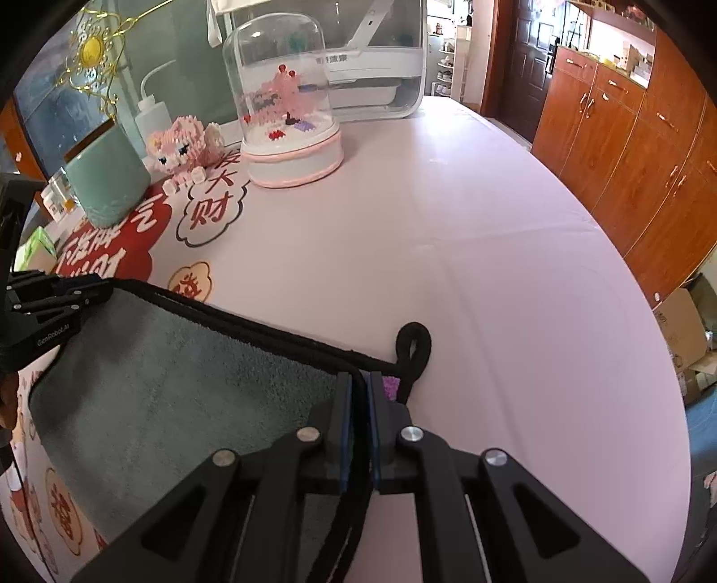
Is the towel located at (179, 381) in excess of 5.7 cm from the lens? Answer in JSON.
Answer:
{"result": true}
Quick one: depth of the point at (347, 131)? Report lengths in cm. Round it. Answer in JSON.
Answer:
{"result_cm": 31}
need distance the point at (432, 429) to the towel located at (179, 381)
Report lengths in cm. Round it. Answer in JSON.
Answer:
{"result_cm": 15}
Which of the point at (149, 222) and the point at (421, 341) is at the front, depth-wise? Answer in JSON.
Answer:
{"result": "point at (421, 341)"}
